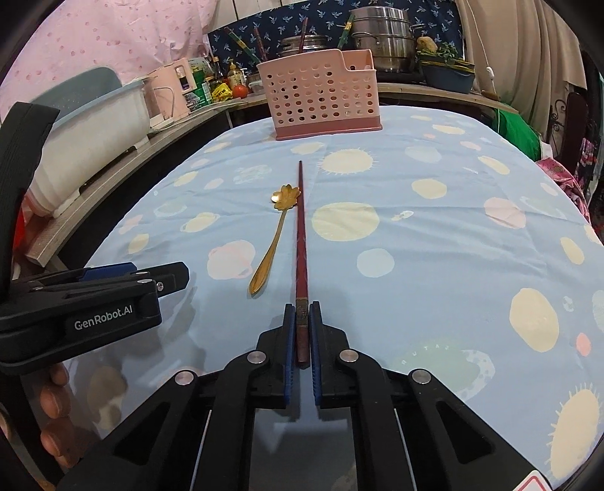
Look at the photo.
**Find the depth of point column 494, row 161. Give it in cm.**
About 22 centimeters.

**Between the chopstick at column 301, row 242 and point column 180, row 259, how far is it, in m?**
About 0.11 meters.

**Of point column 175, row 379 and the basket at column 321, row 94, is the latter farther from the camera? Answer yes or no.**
Yes.

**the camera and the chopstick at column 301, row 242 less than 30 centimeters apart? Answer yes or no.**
Yes.

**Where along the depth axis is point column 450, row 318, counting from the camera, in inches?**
About 4 inches.

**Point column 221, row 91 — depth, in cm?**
About 90 centimeters.

